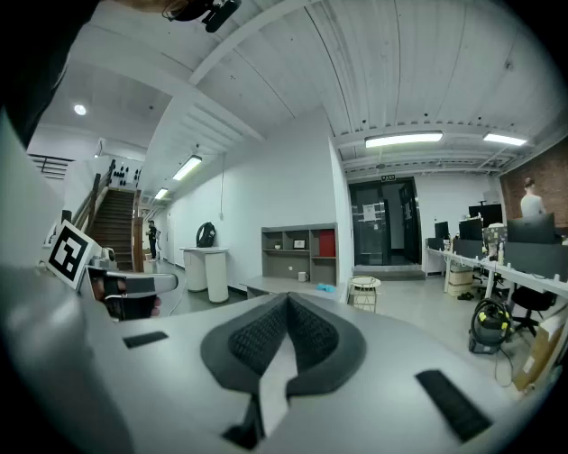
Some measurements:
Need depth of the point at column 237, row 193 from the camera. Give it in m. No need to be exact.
Around 2.2 m.
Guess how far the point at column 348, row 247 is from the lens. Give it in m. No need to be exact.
Around 2.0 m.
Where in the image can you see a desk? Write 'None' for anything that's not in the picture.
column 286, row 286
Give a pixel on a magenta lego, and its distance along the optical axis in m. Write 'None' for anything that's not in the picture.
None
